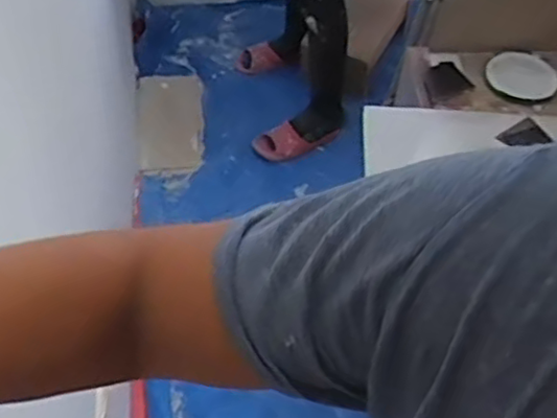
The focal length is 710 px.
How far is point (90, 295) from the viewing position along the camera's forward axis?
0.375 metres

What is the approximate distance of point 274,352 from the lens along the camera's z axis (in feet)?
1.121

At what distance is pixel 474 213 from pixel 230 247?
0.475ft

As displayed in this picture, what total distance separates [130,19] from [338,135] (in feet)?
2.545

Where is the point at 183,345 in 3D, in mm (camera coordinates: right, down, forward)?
(-52, 74, 388)

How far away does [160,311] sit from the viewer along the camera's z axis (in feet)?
1.265

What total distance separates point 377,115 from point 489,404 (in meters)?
1.293

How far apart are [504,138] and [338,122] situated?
77.3cm

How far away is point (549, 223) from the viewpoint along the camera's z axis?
10.04 inches

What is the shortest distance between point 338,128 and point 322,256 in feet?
6.463

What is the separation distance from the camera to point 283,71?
7.805ft

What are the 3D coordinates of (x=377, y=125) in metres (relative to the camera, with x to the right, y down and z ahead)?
(0.214, -0.179, 1.525)

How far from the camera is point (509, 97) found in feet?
5.424

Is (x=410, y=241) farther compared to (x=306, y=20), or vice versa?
(x=306, y=20)

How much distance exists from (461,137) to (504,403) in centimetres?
136.7

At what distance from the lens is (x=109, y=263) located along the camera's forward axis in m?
0.381

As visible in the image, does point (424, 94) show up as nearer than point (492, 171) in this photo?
No

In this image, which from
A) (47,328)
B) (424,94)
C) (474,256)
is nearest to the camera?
(474,256)

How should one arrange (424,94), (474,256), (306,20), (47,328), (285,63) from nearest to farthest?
1. (474,256)
2. (47,328)
3. (424,94)
4. (306,20)
5. (285,63)

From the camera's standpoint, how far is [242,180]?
6.808 ft

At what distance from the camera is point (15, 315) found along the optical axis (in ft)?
1.181

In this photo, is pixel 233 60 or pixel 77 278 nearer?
pixel 77 278

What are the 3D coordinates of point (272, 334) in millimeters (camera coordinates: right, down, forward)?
(-3, 60, 337)
